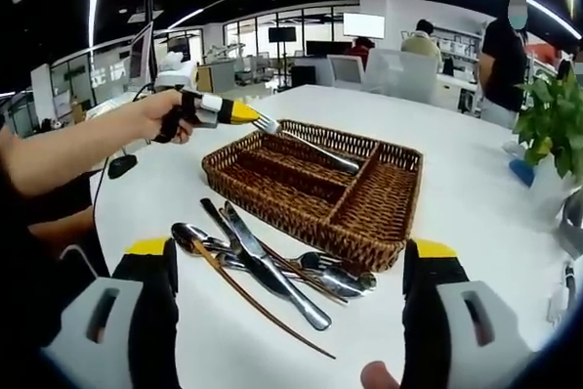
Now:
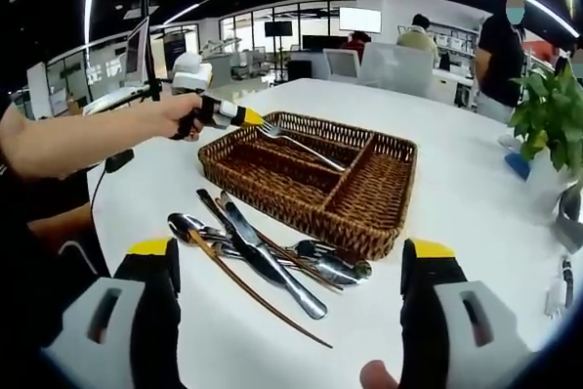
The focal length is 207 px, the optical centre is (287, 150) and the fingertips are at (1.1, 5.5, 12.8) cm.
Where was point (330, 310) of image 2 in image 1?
[334, 321]
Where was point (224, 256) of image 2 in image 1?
[228, 267]
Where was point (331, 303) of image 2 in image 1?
[335, 315]
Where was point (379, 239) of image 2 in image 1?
[384, 252]
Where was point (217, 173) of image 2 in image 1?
[221, 183]
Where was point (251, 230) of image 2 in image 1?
[255, 241]
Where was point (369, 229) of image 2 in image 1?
[374, 241]
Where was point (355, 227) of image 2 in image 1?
[361, 240]
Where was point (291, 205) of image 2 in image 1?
[296, 217]
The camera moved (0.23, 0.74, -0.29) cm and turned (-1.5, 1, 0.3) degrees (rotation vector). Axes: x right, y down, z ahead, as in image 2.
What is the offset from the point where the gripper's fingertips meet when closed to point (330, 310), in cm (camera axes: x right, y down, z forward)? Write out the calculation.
In image 1: (334, 321)
Lens distortion: too large to triangulate
Estimated depth ≈ 15.9 cm
Right of the camera ≈ 4.4 cm
Down from the camera ≈ 16.2 cm
Offset = (right, down, depth) − fingertips = (4.4, 16.2, 15.9) − (1.1, 5.5, 12.8) = (3.3, 10.7, 3.1) cm
Between the fingers? no
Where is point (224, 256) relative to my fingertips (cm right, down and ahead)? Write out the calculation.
In image 1: (228, 267)
Lens distortion: too large to triangulate
Estimated depth ≈ 22.8 cm
Right of the camera ≈ -7.9 cm
Down from the camera ≈ 13.4 cm
Offset = (right, down, depth) − fingertips = (-7.9, 13.4, 22.8) − (1.1, 5.5, 12.8) = (-9.0, 7.9, 10.0) cm
Between the fingers? no
